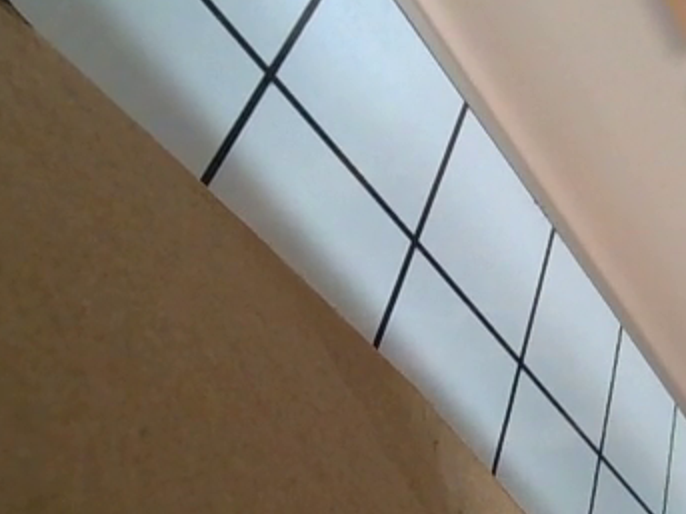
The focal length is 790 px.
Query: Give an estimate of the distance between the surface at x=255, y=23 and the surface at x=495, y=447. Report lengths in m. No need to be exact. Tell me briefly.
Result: Around 0.22m, point to point.
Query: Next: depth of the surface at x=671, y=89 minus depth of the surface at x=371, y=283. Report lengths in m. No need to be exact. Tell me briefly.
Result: Roughly 0.08m farther from the camera.
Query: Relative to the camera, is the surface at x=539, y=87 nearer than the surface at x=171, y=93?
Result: nope
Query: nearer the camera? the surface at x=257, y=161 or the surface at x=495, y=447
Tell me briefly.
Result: The surface at x=257, y=161 is the nearer one.
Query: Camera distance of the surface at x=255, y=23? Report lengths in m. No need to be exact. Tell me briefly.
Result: I'd estimate 0.32m.
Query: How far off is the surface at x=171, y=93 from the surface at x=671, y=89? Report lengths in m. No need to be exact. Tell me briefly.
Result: I'd say 0.27m.
